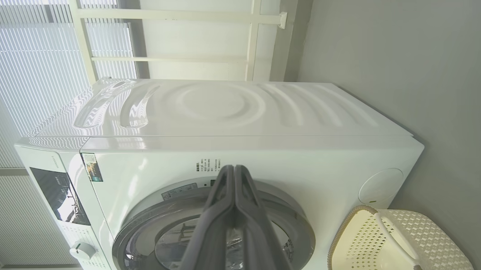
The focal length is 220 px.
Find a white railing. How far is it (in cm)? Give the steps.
Pixel: (253, 17)
Edges: (74, 28), (258, 28)
Size in the image = 258 - 74 = 184 px
Actual size ~ 85.4 cm
Distance = focal length * actual size / size in the image = 220 * 85.4 / 184 = 102.1 cm
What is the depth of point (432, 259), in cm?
36.3
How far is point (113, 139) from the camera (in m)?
0.422
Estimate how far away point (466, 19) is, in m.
0.380
